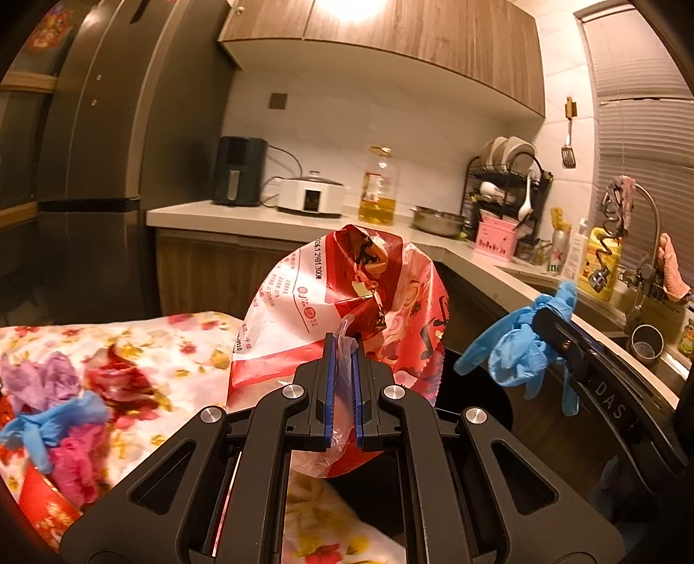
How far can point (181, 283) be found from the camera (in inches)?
31.23

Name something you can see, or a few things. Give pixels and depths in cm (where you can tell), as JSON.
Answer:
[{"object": "blue glove", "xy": [52, 421]}, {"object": "floral tablecloth", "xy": [174, 347], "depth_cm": 37.3}, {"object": "black trash bin", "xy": [477, 391], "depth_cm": 32.0}]

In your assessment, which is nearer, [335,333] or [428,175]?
[335,333]

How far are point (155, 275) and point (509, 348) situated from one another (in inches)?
40.34

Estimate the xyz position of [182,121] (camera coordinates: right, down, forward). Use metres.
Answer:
(-0.616, -0.591, 0.741)

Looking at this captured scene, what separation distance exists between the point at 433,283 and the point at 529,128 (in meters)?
1.49

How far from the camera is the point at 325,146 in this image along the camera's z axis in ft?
3.95

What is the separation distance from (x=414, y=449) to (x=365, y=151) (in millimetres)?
1357

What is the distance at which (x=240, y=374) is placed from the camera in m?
0.11

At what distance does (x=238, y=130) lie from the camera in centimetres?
113.2

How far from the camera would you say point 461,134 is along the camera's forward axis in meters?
1.21

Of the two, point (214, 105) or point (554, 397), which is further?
point (214, 105)

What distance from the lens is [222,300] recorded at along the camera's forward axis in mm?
821

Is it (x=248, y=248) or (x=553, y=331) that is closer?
(x=553, y=331)

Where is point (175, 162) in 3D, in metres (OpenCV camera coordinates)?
(-0.642, -0.434, 0.785)

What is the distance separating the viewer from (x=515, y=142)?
2.819 feet

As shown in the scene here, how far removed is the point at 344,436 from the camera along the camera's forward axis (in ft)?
0.31

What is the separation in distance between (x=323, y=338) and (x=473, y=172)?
145.6 centimetres
